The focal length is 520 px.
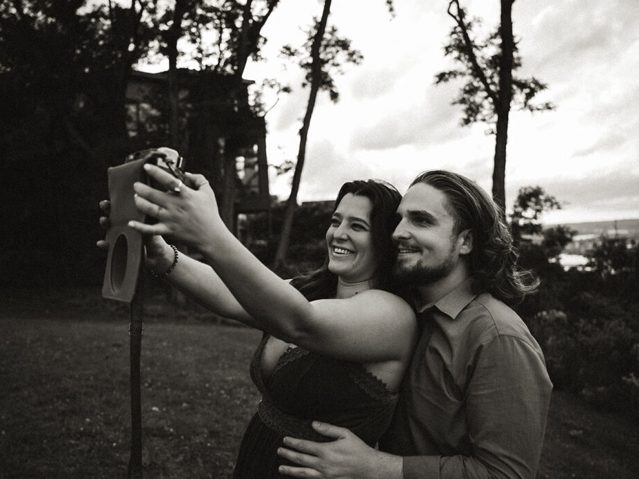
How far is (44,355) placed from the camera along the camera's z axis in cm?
855

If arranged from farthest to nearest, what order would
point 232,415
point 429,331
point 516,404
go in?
point 232,415 → point 429,331 → point 516,404

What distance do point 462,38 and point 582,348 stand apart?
873 cm

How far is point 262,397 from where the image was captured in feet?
7.92

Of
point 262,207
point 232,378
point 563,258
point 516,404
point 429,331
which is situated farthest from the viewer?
point 262,207

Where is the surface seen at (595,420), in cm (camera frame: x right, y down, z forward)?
(406, 267, 779)

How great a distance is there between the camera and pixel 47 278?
19.1m

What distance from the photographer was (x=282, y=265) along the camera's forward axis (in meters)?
16.6

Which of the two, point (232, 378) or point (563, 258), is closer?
point (232, 378)

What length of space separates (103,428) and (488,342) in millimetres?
5040

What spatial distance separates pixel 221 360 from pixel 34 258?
1280cm

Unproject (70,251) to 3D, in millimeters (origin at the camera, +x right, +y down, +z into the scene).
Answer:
(-9728, 485, 20281)

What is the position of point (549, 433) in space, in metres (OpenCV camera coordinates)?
(3.15, 2.66, 7.21)

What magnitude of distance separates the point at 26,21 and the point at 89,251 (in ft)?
28.1

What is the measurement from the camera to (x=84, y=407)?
20.4ft

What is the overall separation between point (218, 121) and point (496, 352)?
15321mm

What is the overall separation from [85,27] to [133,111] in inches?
203

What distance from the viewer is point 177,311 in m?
15.6

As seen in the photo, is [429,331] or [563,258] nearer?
[429,331]

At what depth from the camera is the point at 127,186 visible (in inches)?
54.1

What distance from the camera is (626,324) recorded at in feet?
36.3

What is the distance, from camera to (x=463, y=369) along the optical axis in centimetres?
200
